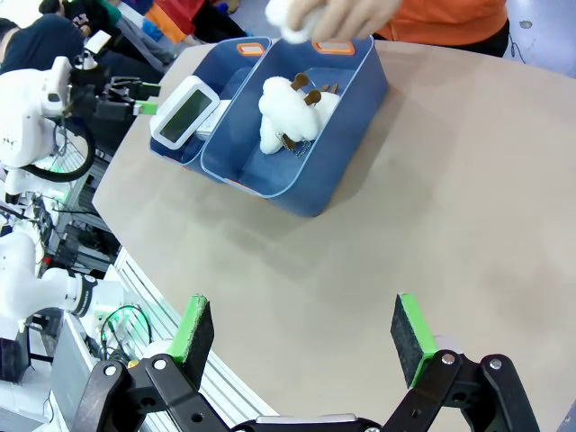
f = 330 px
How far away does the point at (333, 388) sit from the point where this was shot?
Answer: 14.1 inches.
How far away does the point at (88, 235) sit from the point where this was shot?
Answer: 76.7 inches.
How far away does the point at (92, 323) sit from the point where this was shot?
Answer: 31.3 inches.
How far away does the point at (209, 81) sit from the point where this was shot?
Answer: 25.8 inches.
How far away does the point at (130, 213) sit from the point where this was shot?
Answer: 29.2 inches.
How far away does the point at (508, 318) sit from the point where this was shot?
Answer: 11.1 inches.
